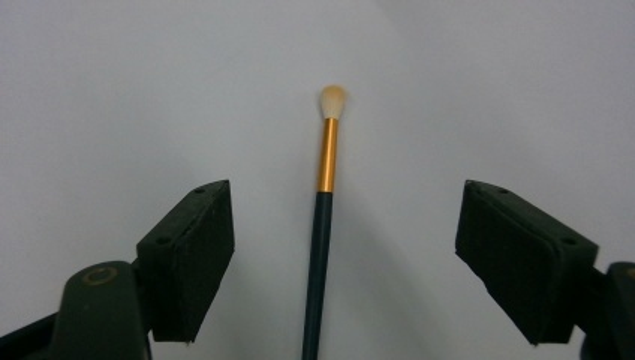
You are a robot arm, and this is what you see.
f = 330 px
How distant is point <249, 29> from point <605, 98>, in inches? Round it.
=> It's about 8 in.
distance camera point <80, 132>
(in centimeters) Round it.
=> The camera is 14 cm from point <80, 132>.
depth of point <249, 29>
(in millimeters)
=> It's about 165 mm away.
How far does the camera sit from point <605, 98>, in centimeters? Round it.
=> It's about 18 cm away.
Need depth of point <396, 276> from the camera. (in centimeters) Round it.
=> Maybe 15 cm.
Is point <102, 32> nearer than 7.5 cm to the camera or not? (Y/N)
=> N
